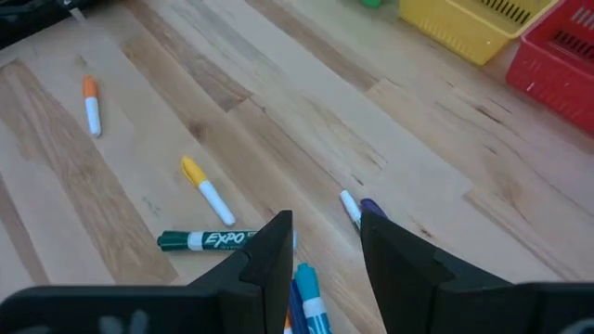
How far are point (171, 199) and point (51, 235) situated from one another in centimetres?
11.5

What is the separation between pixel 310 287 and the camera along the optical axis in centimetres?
24.0

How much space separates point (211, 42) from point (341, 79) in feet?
0.581

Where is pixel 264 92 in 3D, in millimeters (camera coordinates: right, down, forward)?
(-39, -89, 350)

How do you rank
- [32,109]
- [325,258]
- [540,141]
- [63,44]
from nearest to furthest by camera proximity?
[325,258] → [540,141] → [32,109] → [63,44]

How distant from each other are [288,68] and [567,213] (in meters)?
0.321

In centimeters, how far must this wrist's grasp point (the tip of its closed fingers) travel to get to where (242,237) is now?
16.6

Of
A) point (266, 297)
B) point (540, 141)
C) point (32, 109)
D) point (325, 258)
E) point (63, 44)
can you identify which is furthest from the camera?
point (63, 44)

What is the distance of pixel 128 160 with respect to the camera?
1.037 feet

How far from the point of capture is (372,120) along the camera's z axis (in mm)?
328

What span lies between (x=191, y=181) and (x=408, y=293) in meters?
0.267

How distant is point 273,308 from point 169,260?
0.236 meters

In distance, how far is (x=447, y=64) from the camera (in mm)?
360

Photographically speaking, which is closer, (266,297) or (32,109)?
(266,297)

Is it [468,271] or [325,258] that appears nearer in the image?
[468,271]

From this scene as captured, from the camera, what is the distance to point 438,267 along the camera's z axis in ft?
0.210

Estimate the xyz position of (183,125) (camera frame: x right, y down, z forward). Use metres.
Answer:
(-0.127, -0.048, 0.333)

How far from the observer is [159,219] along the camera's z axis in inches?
11.27

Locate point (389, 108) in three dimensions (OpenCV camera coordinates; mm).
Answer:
(102, -68, 334)

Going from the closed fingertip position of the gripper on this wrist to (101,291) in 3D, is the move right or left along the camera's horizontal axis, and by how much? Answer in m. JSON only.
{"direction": "left", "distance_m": 0.034}

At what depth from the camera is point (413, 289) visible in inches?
2.63

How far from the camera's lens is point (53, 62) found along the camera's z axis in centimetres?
38.3

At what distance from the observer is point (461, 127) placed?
0.320m

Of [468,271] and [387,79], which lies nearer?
[468,271]

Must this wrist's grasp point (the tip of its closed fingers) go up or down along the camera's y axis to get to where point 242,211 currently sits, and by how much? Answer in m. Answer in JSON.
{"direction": "down", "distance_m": 0.022}

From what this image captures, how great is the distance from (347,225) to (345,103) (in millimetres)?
141

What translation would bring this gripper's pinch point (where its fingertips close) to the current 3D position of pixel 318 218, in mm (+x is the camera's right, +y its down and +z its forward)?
(9, 28, 173)
